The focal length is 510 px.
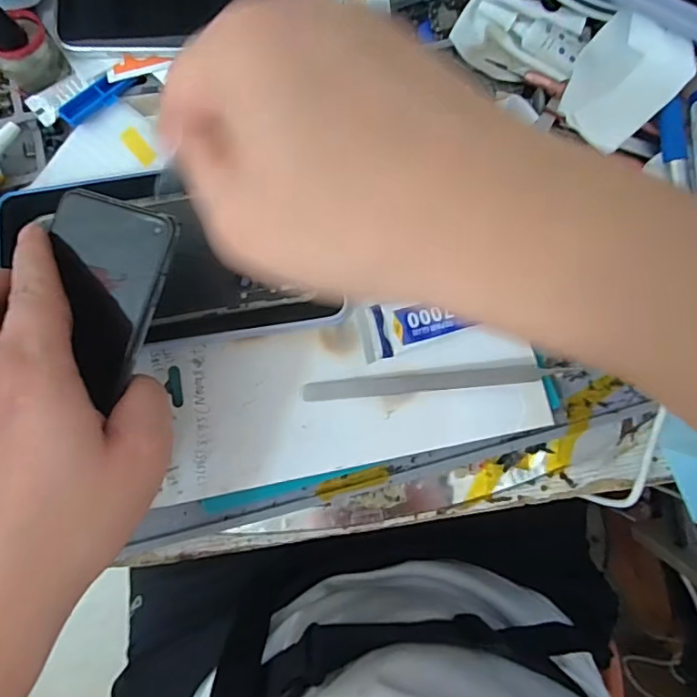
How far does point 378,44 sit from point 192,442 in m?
0.22

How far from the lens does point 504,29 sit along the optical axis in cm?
27.9

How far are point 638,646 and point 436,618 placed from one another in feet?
2.45

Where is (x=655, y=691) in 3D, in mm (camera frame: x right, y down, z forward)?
(436, 477, 835)

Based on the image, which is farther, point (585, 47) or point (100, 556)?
point (585, 47)

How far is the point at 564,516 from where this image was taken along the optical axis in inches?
21.64

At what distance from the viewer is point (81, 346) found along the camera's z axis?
0.21 m

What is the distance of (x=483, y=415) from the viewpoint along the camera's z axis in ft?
0.94

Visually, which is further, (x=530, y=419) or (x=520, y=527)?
(x=520, y=527)

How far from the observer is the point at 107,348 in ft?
0.72

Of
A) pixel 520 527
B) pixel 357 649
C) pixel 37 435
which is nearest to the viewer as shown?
pixel 37 435

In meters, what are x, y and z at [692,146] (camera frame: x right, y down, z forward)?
(0.187, -0.112, 0.272)

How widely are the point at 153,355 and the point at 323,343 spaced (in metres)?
0.09

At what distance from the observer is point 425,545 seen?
1.849 feet

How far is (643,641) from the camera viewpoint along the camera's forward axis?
0.94 meters

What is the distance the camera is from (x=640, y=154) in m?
0.29

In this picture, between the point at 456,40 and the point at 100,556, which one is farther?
the point at 456,40

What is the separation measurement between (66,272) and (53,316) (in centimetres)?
3.3

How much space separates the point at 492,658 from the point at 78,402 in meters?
0.32

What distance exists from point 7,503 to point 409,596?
0.32 metres

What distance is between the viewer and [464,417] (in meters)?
0.29

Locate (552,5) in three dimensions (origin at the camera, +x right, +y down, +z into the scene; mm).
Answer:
(118, -200, 274)

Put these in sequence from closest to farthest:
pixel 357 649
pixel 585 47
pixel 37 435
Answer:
pixel 37 435 < pixel 585 47 < pixel 357 649
